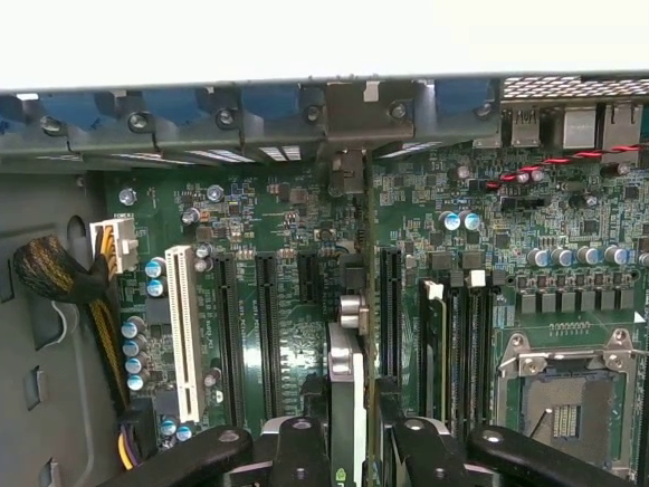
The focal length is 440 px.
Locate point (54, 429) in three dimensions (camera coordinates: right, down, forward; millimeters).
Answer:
(-108, 75, 174)

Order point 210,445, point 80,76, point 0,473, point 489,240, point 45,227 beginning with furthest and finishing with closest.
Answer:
1. point 489,240
2. point 45,227
3. point 0,473
4. point 210,445
5. point 80,76

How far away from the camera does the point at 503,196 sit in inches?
8.59

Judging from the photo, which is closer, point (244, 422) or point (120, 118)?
point (120, 118)

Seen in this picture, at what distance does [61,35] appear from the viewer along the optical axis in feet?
0.20

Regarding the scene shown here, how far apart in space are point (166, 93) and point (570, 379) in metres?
0.24

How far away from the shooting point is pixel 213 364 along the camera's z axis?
223 millimetres

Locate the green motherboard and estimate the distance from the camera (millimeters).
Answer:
[270,229], 216 millimeters

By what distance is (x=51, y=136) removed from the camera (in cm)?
10.2

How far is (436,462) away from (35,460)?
0.15 m

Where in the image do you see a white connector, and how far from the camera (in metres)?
(183, 318), 0.208 metres

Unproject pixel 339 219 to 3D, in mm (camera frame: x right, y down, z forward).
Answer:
(7, -12, 217)

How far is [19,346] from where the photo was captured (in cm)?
15.5

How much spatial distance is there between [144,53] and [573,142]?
7.31 inches

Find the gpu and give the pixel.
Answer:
[345, 384]

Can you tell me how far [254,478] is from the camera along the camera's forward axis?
3.68 inches

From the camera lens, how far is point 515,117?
19.7cm

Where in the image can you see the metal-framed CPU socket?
(566,403)

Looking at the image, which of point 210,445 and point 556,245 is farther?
point 556,245

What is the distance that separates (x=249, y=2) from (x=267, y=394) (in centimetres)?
20.1

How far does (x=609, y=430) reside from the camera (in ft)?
0.78
